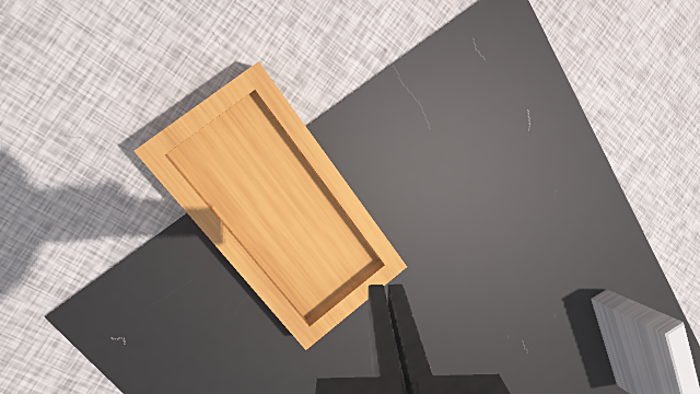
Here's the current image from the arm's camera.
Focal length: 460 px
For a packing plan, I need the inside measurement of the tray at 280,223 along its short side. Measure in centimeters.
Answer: 5
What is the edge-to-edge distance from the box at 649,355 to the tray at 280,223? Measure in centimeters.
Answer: 13
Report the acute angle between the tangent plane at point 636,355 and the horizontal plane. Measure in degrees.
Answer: 90
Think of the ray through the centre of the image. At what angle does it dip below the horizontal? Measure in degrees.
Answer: 72
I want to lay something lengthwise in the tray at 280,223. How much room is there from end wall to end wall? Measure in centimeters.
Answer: 10
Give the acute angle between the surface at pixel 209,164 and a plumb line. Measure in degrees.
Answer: 90
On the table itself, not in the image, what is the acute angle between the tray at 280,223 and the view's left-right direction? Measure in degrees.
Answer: 54
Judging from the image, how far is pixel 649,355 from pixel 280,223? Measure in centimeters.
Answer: 21
